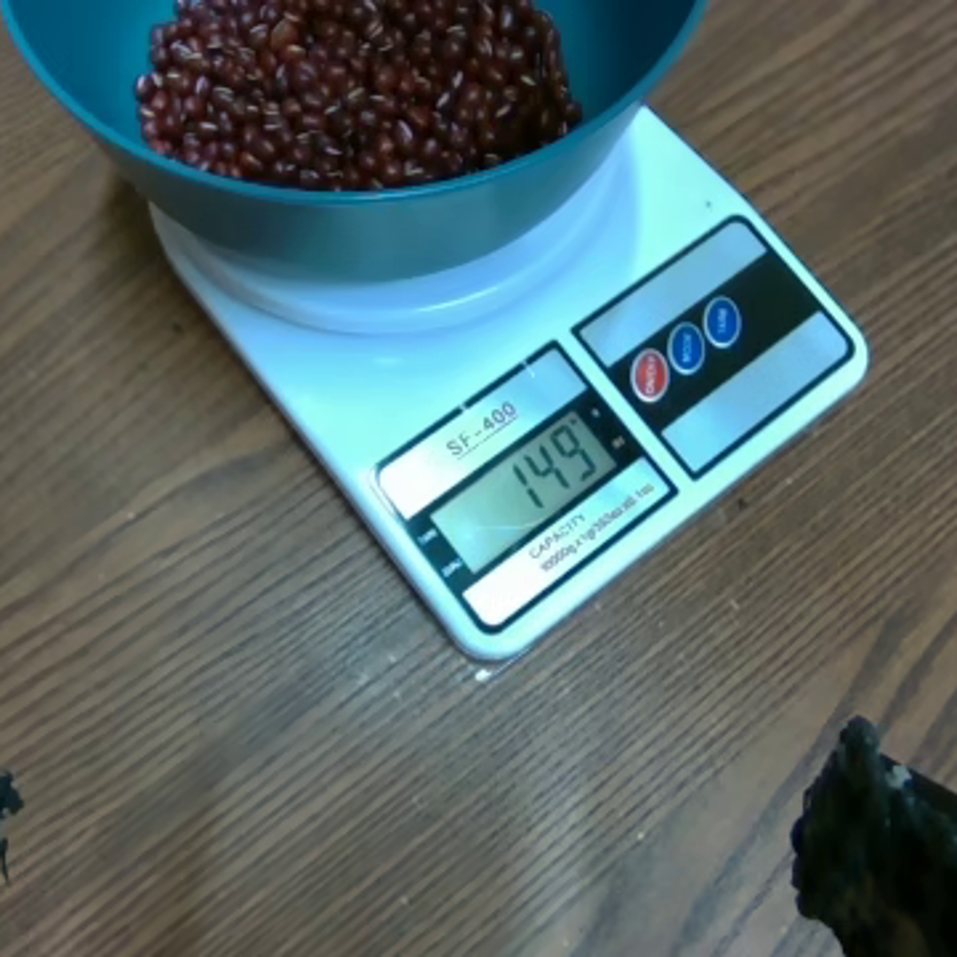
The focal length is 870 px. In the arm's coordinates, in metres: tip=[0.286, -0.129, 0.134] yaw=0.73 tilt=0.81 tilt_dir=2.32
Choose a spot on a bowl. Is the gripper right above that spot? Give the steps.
Bowl: pixel (357, 237)
Spot straight below the gripper: (419, 796)
Offset right in the image: about -0.015 m
Offset up in the image: about 0.114 m
Image right, in the arm's axes = (cos(yaw), sin(yaw)) = (cos(0.73), sin(0.73)) = (0.745, 0.667)
Image up, in the arm's axes = (-sin(yaw), cos(yaw)) = (-0.667, 0.745)
Move = offset right * image right + offset up * image up = -0.015 * (0.745, 0.667) + 0.114 * (-0.667, 0.745) = (-0.087, 0.075) m
Target = tip + move = (0.286, -0.129) + (-0.087, 0.075) = (0.199, -0.054) m
Length of the move = sqrt((-0.087)^2 + 0.075^2) = 0.115 m
Lined up (within 0.02 m)? 0.115 >= 0.02, so no
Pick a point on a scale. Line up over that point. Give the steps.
Scale: pixel (750, 365)
Spot straight below the gripper: (419, 796)
Offset right in the image: about 0.095 m
Offset up in the image: about 0.119 m
Image right, in the arm's axes = (cos(yaw), sin(yaw)) = (cos(0.73), sin(0.73)) = (0.745, 0.667)
Image up, in the arm's axes = (-sin(yaw), cos(yaw)) = (-0.667, 0.745)
Move = offset right * image right + offset up * image up = 0.095 * (0.745, 0.667) + 0.119 * (-0.667, 0.745) = (-0.009, 0.152) m
Target = tip + move = (0.286, -0.129) + (-0.009, 0.152) = (0.277, 0.023) m
Length of the move = sqrt((-0.009)^2 + 0.152^2) = 0.152 m
Already lined up (within 0.02 m)? 0.152 >= 0.02, so no
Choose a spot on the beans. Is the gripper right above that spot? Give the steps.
Beans: pixel (357, 75)
Spot straight below the gripper: (419, 796)
Offset right in the image: about -0.019 m
Offset up in the image: about 0.182 m
Image right, in the arm's axes = (cos(yaw), sin(yaw)) = (cos(0.73), sin(0.73)) = (0.745, 0.667)
Image up, in the arm's axes = (-sin(yaw), cos(yaw)) = (-0.667, 0.745)
Move = offset right * image right + offset up * image up = -0.019 * (0.745, 0.667) + 0.182 * (-0.667, 0.745) = (-0.136, 0.123) m
Target = tip + move = (0.286, -0.129) + (-0.136, 0.123) = (0.150, -0.006) m
Length of the move = sqrt((-0.136)^2 + 0.123^2) = 0.183 m
Lined up (within 0.02 m)? 0.183 >= 0.02, so no
